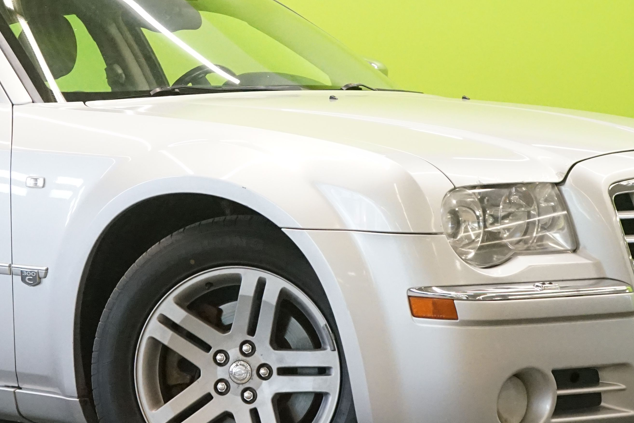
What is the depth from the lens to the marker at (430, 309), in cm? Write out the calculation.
Opposite edges: (409, 306), (456, 309)
Real size across the line of sight ≈ 9.9 cm
Apparent size = √((456 − 409)² + (309 − 306)²) = 47 px
Focal length ≈ 2010 px
Distance = focal length × real size ÷ apparent size = 2010 × 9.9 ÷ 47 = 423.4 cm
